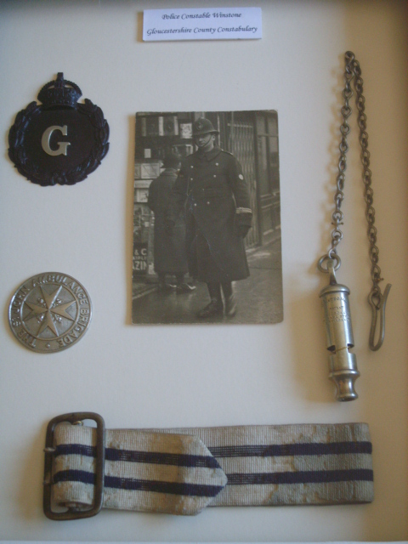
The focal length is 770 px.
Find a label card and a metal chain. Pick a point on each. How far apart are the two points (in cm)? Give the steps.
Label card: pixel (202, 24), depth ≈ 55.8 cm
Metal chain: pixel (367, 191), depth ≈ 53.6 cm
Difference across the image ≈ 17.0 cm
Depth difference = 55.8 − 53.6 = 2.2 cm
Straight-line distance = √(difference across the image² + depth difference²) = √(17.0² + 2.2²) = 17.1 cm
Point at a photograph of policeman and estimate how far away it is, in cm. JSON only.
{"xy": [208, 218], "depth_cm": 53.4}
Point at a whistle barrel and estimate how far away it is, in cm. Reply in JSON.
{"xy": [340, 340], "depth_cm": 50.0}
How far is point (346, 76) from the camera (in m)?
0.550
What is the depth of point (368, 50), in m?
0.556
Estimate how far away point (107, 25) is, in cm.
56.6
